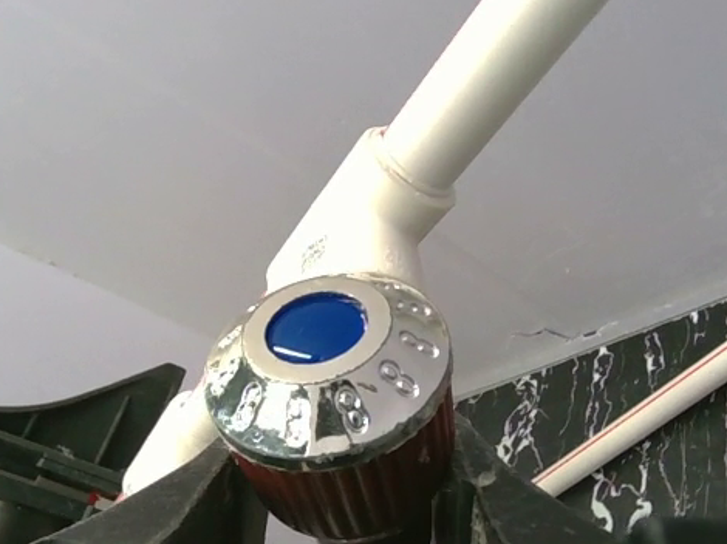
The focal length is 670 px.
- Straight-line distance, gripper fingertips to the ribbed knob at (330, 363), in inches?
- Distance is 1.6 in.
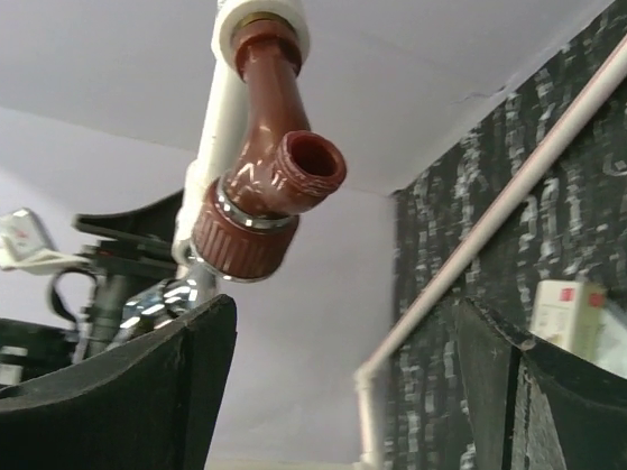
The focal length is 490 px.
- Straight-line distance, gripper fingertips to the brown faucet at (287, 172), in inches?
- Distance is 1.8 in.
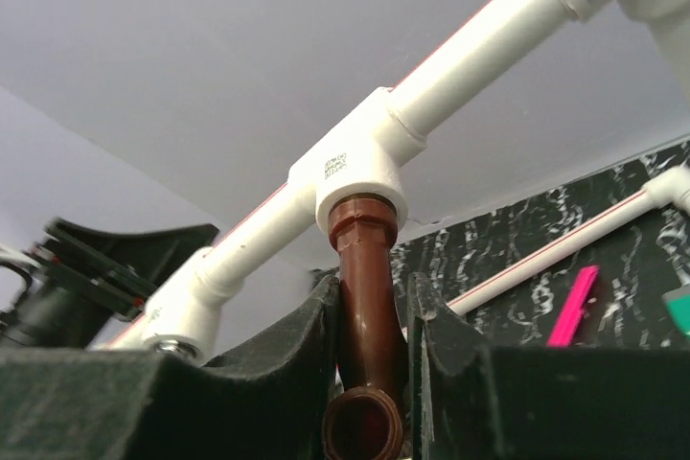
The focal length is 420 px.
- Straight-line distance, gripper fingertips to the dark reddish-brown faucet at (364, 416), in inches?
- Distance is 1.9 in.
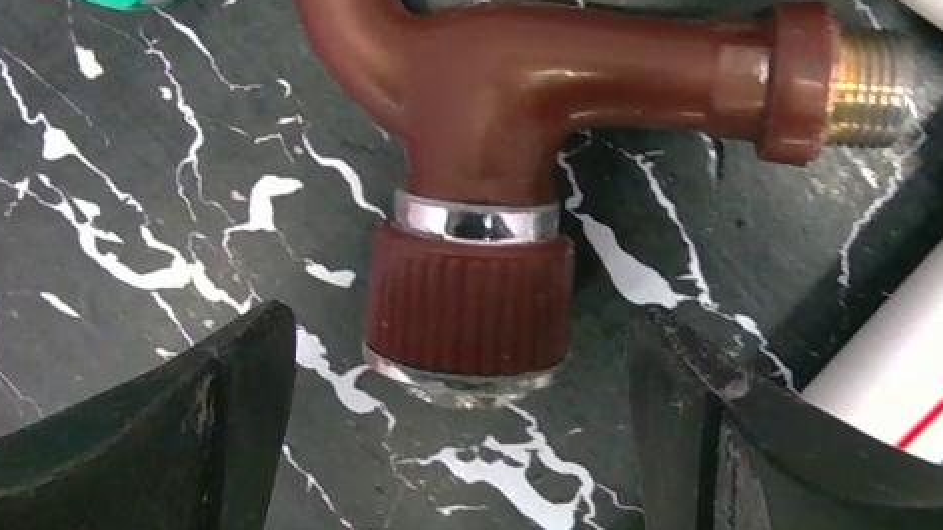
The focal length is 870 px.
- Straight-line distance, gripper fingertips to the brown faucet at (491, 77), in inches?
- Distance is 1.7 in.
